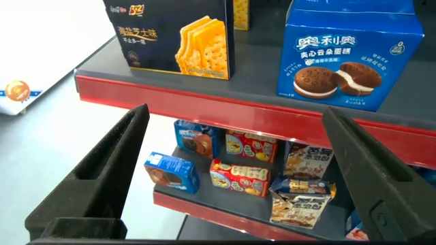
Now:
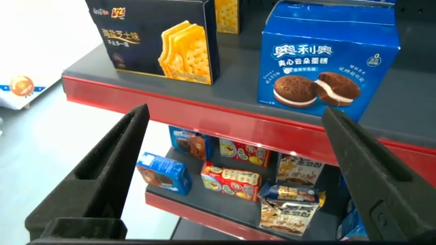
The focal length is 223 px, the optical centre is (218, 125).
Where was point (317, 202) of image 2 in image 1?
[329, 194]
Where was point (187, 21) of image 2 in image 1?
[207, 16]
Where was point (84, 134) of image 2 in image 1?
[84, 137]
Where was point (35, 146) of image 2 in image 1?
[34, 151]
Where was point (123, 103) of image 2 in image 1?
[139, 101]
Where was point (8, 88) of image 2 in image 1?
[4, 94]
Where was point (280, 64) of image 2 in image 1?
[302, 56]
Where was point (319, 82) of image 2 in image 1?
[341, 72]
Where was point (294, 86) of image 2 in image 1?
[315, 77]
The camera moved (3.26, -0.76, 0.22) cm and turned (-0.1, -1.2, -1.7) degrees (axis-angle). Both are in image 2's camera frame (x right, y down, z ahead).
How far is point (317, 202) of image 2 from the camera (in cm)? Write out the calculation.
Same point in image 1: (329, 194)
Lens distortion: small
With the camera's turn undone = (329, 194) rotated by (0.1, 1.2, 1.7) degrees = (333, 198)
Shift in x = 333 − 317 = 16 px
Pixels from centre = 333 − 218 = 115 px
Depth = (focal length × move right − pixels from centre × move ahead) / shift = (223 × 3.26 − 115 × 0.22) / 16 = (726.98 − 25.3) / 16 = 701.68 / 16 = 43.9 cm
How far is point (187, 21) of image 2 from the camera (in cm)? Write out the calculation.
Same point in image 1: (207, 16)
Lens distortion: small
With the camera's turn undone = (207, 16) rotated by (0.1, 1.2, 1.7) degrees = (215, 15)
Shift in x = 215 − 187 = 28 px
Pixels from centre = 215 − 218 = -3 px
Depth = (focal length × move right − pixels from centre × move ahead) / shift = (223 × 3.26 − (-3) × 0.22) / 28 = (726.98 − (-0.66)) / 28 = 727.64 / 28 = 26.0 cm
